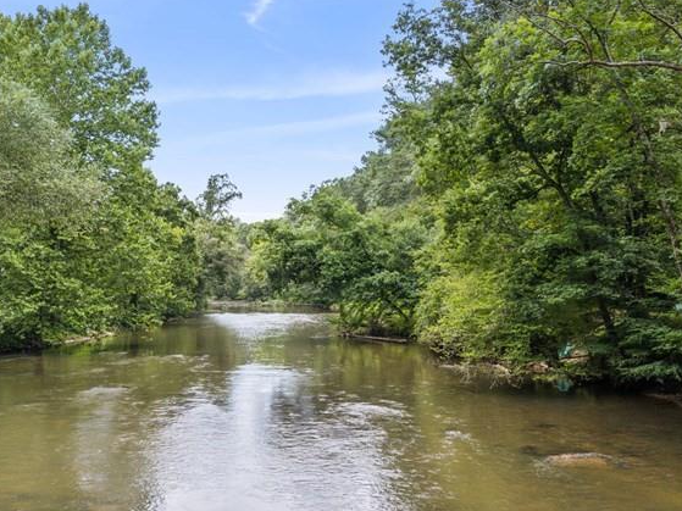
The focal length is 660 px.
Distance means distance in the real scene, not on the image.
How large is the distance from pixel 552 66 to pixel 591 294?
577 cm

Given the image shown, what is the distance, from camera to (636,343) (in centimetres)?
1673

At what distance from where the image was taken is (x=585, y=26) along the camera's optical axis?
15.3 meters

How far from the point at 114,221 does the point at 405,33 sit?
15999 mm

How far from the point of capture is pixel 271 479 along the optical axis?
32.5ft

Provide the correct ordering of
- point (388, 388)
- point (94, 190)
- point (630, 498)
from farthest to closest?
point (94, 190) → point (388, 388) → point (630, 498)

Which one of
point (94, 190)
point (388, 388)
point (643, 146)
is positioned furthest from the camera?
point (94, 190)

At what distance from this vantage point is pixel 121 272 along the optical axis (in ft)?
97.0

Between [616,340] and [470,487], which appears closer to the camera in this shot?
[470,487]

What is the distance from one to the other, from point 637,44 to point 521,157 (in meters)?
3.59

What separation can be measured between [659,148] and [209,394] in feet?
40.0

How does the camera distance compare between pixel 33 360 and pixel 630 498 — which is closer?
pixel 630 498

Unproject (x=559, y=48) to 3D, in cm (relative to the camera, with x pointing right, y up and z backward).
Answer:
(406, 391, -1346)

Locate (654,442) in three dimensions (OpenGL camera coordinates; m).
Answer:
(5.47, -3.34, -12.49)

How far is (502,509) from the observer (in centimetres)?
874

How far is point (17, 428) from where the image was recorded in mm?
12427

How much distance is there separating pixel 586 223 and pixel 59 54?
893 inches

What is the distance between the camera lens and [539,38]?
43.5 feet

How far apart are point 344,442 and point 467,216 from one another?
8869 mm

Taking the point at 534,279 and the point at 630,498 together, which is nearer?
the point at 630,498

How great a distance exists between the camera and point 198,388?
18.2 m

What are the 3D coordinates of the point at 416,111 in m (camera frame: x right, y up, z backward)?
(2.02, 4.00, -19.14)

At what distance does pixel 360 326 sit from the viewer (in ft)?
118
